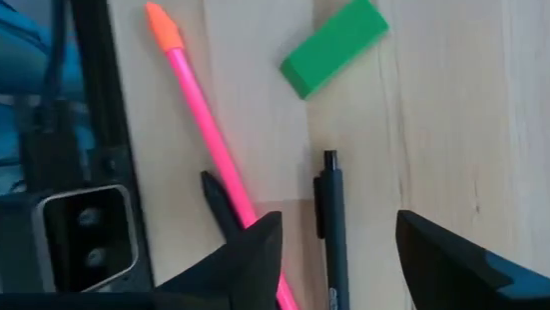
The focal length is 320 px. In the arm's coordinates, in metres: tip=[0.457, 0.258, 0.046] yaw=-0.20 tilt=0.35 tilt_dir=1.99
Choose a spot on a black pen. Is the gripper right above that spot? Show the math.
Black pen: pixel (327, 183)
Going straight down, the gripper lands at: (355, 201)
Offset right in the picture ≈ -0.012 m
Offset up in the picture ≈ 0.009 m
Picture right, in the arm's axes = (cos(yaw), sin(yaw)) = (cos(-0.20), sin(-0.20)) = (0.980, -0.199)
Picture up, in the arm's axes = (-sin(yaw), cos(yaw)) = (0.199, 0.980)
Move = offset right × picture right + offset up × picture up = -0.012 × (0.980, -0.199) + 0.009 × (0.199, 0.980) = (-0.010, 0.011) m
Goal = tip + move = (0.457, 0.258) + (-0.010, 0.011) = (0.447, 0.269) m
Length of the move = √((-0.010)² + 0.011²) = 0.015 m
Lined up (within 0.02 m)? 0.015 < 0.02, so yes
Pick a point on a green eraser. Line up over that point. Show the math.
Green eraser: pixel (353, 28)
Going straight down, the gripper lands at: (355, 201)
Offset right in the picture ≈ -0.001 m
Offset up in the picture ≈ 0.076 m
Picture right, in the arm's axes = (cos(yaw), sin(yaw)) = (cos(-0.20), sin(-0.20)) = (0.980, -0.199)
Picture up, in the arm's axes = (-sin(yaw), cos(yaw)) = (0.199, 0.980)
Move = offset right × picture right + offset up × picture up = -0.001 × (0.980, -0.199) + 0.076 × (0.199, 0.980) = (0.014, 0.075) m
Goal = tip + move = (0.457, 0.258) + (0.014, 0.075) = (0.471, 0.333) m
Length of the move = √(0.014² + 0.075²) = 0.076 m
Lined up already (within 0.02 m)? 0.076 ≥ 0.02, so no
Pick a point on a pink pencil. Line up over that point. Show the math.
Pink pencil: pixel (163, 26)
Going straight down, the gripper lands at: (355, 201)
Offset right in the picture ≈ -0.092 m
Offset up in the picture ≈ 0.082 m
Picture right, in the arm's axes = (cos(yaw), sin(yaw)) = (cos(-0.20), sin(-0.20)) = (0.980, -0.199)
Picture up, in the arm's axes = (-sin(yaw), cos(yaw)) = (0.199, 0.980)
Move = offset right × picture right + offset up × picture up = -0.092 × (0.980, -0.199) + 0.082 × (0.199, 0.980) = (-0.074, 0.099) m
Goal = tip + move = (0.457, 0.258) + (-0.074, 0.099) = (0.383, 0.357) m
Length of the move = √((-0.074)² + 0.099²) = 0.124 m
Lined up already (within 0.02 m)? 0.124 ≥ 0.02, so no
